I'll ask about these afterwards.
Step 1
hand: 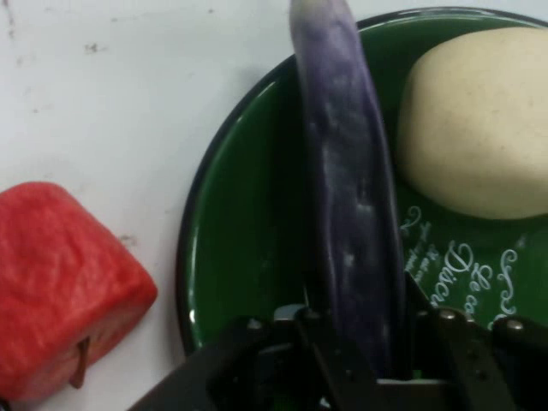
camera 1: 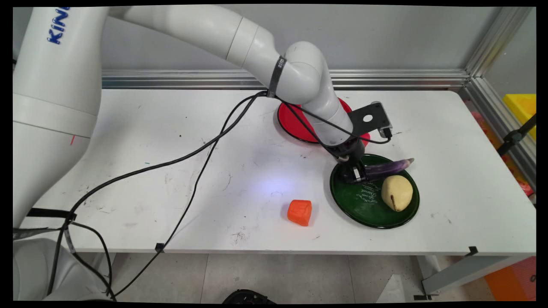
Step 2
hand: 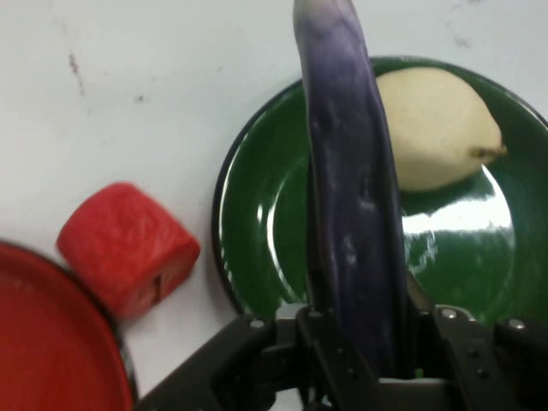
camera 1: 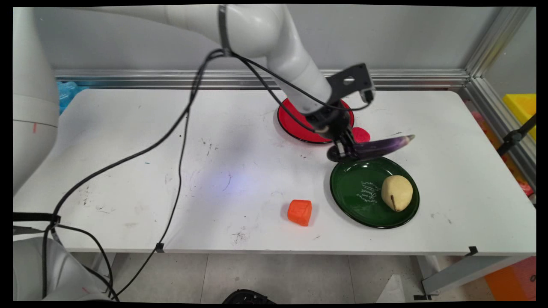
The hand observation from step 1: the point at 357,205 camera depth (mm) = 159
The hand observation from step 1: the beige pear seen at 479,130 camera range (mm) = 183
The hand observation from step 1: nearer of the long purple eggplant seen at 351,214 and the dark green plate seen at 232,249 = long purple eggplant
